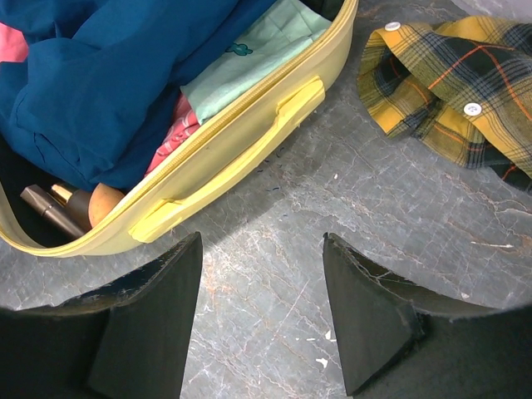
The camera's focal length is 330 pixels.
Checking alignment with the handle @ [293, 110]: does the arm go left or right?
right
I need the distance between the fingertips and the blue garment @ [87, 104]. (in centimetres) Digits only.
17.9
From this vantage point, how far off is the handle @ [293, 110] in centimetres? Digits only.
28.2
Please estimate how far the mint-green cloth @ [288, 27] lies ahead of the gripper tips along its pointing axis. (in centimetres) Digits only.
24.5
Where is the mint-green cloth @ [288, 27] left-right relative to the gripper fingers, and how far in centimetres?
2.5 right
